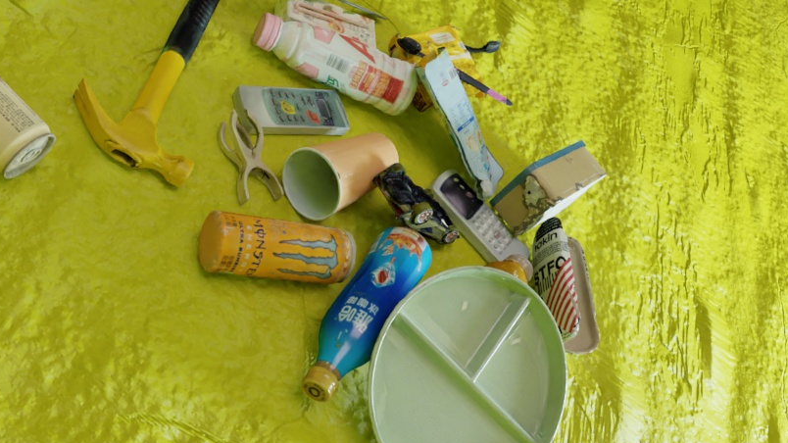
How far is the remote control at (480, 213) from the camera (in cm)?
109.4
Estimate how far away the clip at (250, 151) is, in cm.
93.2
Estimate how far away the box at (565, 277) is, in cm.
108.8
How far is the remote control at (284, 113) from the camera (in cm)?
101.2
